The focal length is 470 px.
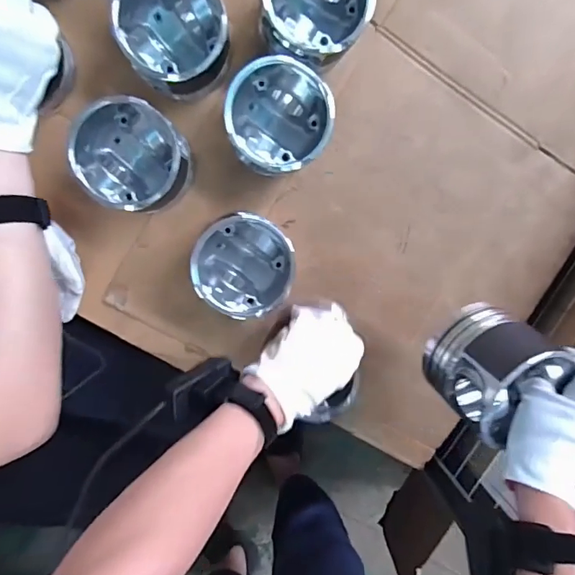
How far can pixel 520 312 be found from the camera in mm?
653

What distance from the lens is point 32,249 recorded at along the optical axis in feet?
1.259

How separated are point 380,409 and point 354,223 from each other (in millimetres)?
263

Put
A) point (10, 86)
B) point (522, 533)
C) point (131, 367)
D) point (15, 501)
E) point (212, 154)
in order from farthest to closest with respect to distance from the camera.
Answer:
point (15, 501) > point (131, 367) > point (212, 154) > point (522, 533) > point (10, 86)

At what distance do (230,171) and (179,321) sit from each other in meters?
0.207

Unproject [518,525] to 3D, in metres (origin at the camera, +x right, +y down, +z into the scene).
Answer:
(0.192, 0.197, 0.392)

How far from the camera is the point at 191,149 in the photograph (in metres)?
0.579

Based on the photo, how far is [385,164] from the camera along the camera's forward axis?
606 mm

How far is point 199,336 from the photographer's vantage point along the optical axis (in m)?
0.633

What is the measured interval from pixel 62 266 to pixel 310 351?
30.0 centimetres

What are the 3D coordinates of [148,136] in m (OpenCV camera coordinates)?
(-0.146, -0.159, 0.496)

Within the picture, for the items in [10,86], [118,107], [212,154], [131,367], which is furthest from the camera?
[131,367]

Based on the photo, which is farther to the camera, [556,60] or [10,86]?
[556,60]

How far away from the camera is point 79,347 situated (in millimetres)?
586

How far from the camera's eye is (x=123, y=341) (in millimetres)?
631

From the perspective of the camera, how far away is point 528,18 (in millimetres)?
594

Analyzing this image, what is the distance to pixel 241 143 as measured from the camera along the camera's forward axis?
49.2cm

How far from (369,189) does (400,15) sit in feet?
0.688

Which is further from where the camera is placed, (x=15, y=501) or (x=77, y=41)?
(x=15, y=501)

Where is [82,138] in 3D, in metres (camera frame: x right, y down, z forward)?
(-0.216, -0.157, 0.497)

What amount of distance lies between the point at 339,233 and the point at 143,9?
13.15 inches

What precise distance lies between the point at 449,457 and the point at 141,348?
0.468 m

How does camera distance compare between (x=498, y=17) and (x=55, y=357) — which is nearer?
(x=55, y=357)
